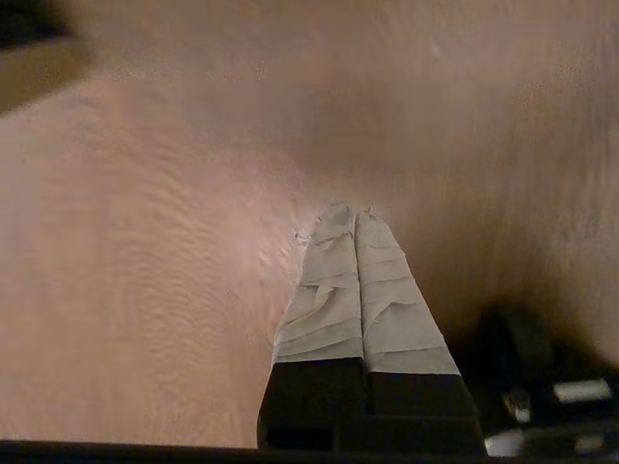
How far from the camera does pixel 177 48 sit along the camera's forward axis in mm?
508

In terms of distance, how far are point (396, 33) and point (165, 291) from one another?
51.1 centimetres

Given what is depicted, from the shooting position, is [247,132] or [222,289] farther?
[222,289]

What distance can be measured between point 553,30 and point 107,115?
0.59 metres

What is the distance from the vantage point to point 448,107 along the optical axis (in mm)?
571

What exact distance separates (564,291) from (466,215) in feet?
0.85

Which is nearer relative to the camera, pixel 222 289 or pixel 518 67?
pixel 518 67

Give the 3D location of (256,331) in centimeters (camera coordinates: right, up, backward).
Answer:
(-9.4, -17.4, -72.8)

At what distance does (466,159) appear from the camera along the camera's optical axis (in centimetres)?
60.9

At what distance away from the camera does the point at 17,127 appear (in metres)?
0.53

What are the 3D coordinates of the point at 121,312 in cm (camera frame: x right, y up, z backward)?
(-31.3, -13.4, -68.8)

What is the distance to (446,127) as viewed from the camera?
58.4cm

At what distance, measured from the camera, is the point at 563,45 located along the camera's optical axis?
0.55m

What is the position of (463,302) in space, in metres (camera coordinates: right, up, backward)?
(0.271, -0.125, -0.732)

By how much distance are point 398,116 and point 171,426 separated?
2.392 feet

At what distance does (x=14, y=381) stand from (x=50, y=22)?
0.63m

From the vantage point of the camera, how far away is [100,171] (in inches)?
22.46

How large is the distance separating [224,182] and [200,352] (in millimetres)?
332

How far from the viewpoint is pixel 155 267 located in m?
0.65

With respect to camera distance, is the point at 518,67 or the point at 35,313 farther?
the point at 35,313

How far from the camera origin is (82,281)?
653mm
